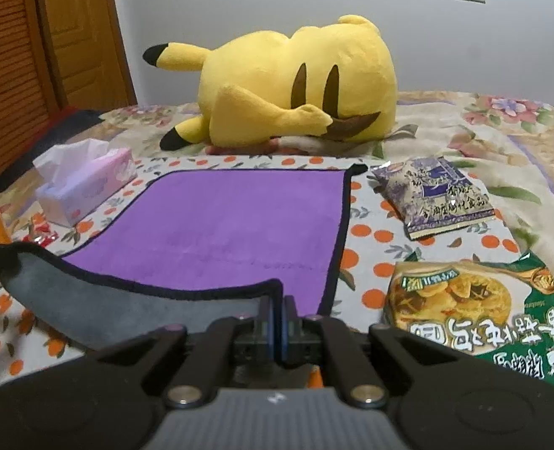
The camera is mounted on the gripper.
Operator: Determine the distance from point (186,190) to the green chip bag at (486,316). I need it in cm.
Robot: 38.4 cm.
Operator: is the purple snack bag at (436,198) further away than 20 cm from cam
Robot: Yes.
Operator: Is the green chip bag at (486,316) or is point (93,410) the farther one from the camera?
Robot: The green chip bag at (486,316).
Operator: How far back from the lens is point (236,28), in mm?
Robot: 1431 mm.
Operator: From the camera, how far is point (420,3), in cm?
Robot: 108.9 cm.
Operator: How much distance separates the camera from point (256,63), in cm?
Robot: 50.5 cm.
